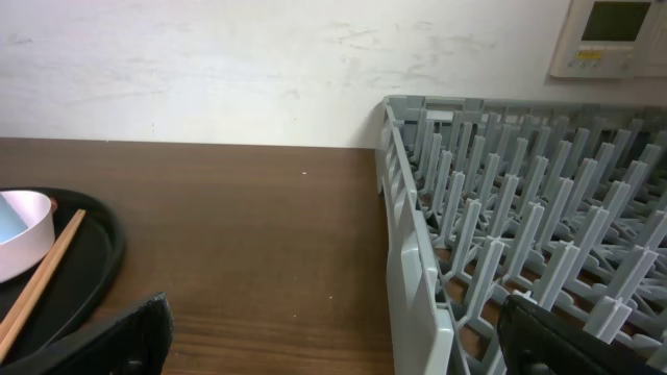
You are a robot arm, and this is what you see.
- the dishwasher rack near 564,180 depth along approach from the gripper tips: 23 cm
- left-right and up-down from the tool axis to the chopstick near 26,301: 26 cm to the left, 14 cm down
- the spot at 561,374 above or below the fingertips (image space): Below
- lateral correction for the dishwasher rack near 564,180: Right
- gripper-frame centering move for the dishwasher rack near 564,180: 23 cm to the right, 6 cm down
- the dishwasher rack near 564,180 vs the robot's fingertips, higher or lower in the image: Higher
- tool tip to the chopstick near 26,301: 33 cm
